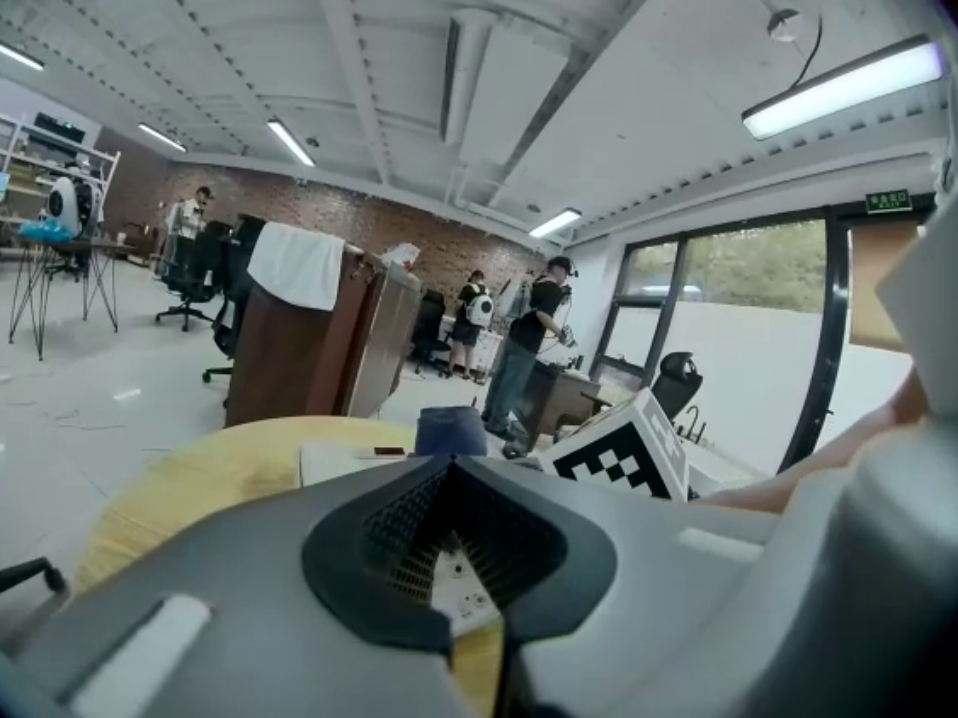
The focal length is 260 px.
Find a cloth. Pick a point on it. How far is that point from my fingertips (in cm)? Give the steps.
Where the fingertips would meet: at (464, 451), depth ≈ 11.0 cm
Cloth: at (448, 427), depth ≈ 23.6 cm
Ahead = object depth − fingertip depth = 23.6 − 11.0 = 12.6 cm
Right of the fingertips ≈ -0.7 cm
Down from the fingertips ≈ 3.6 cm
Straight-line distance = √(ahead² + right² + down²) = √(12.6² + (-0.7)² + 3.6²) = 13.1 cm
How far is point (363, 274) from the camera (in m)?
0.872
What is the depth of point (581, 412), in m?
1.980
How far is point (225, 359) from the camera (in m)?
1.757
